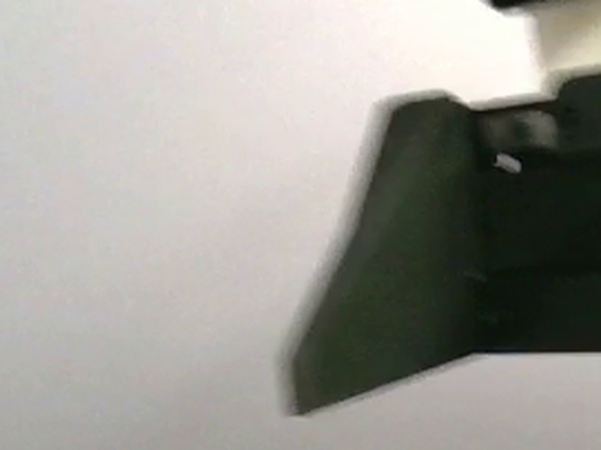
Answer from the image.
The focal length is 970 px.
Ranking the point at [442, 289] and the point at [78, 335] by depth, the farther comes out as the point at [78, 335].
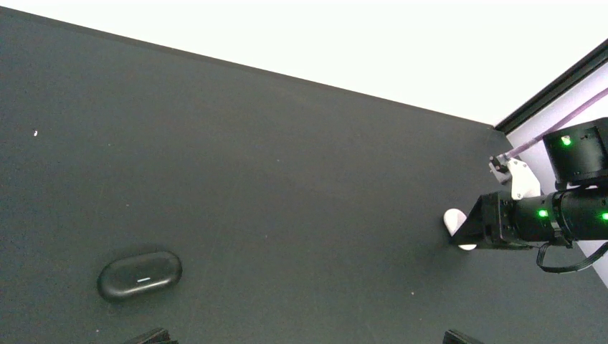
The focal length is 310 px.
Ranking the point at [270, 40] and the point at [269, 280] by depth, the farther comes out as the point at [270, 40].
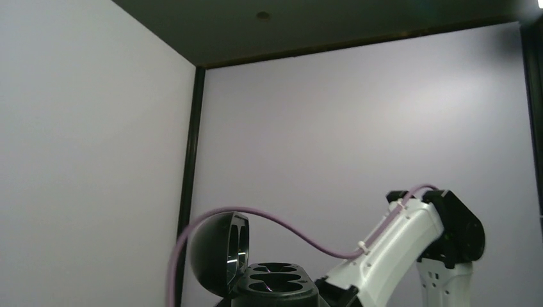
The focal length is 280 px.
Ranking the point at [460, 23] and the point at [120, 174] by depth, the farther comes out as the point at [460, 23].
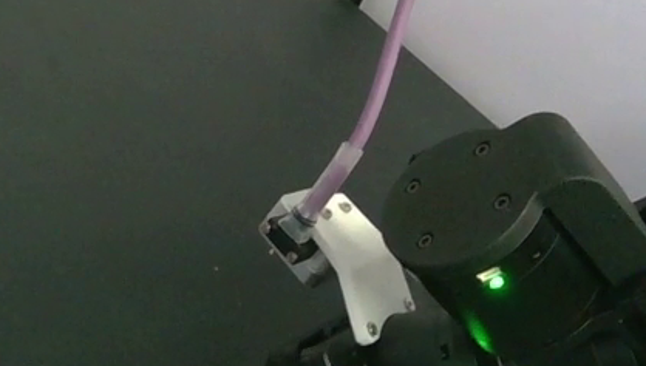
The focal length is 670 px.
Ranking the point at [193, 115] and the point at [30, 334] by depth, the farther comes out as the point at [193, 115].
